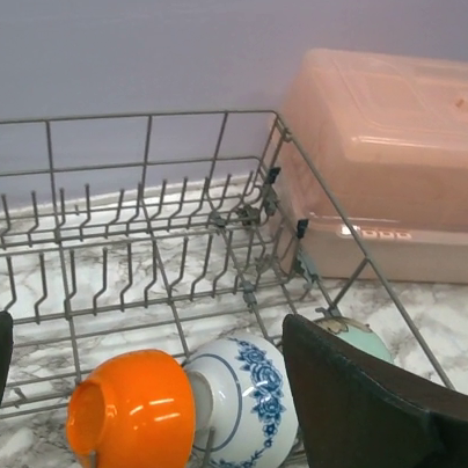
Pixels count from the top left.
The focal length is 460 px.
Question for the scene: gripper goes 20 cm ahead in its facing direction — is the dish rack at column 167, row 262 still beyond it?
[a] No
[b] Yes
b
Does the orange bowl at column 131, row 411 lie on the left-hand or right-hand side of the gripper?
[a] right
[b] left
b
